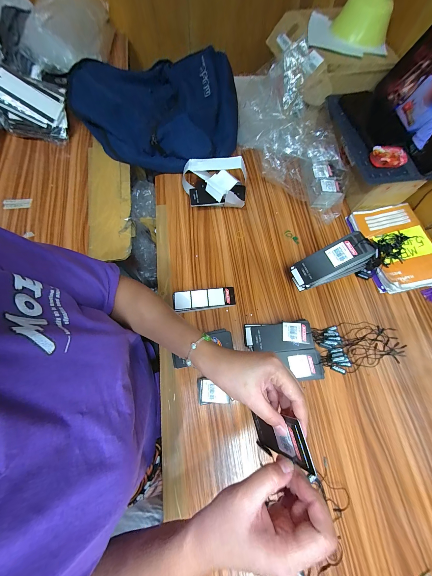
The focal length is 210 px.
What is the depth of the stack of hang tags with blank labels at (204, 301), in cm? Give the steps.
Edge pixels: (172, 302), (234, 296)
True size ≈ 12.6 cm
Size in pixels = √((234 − 172)² + (302 − 296)²) = 62 px
Depth = focal length × true size ÷ size in pixels = 210 × 12.6 ÷ 62 = 42.7 cm
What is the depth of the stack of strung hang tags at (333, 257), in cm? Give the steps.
Edge pixels: (295, 285), (372, 243)
True size ≈ 17.3 cm
Size in pixels = √((372 − 295)² + (285 − 243)²) = 88 px
Depth = focal length × true size ÷ size in pixels = 210 × 17.3 ÷ 88 = 41.3 cm
